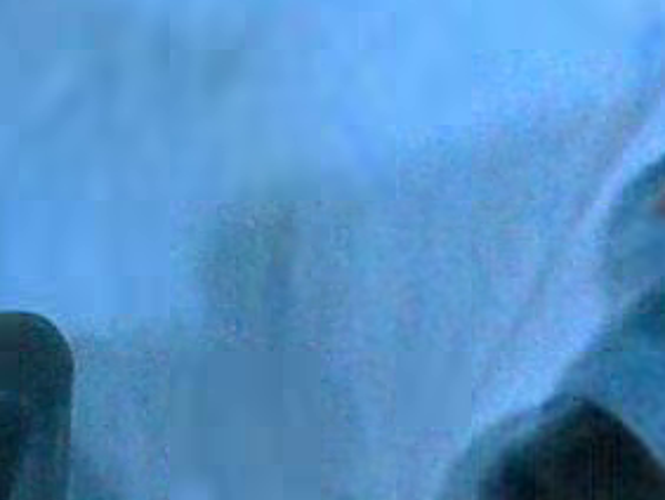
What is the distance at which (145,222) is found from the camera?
0.133 m

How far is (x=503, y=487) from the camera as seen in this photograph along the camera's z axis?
0.248ft

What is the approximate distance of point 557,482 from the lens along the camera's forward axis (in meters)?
0.075

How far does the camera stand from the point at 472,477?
3.03 inches

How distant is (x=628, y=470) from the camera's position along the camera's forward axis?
0.076 meters

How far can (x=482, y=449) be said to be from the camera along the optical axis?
78 mm

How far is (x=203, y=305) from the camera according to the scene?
5.22 inches

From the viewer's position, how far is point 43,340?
0.083m
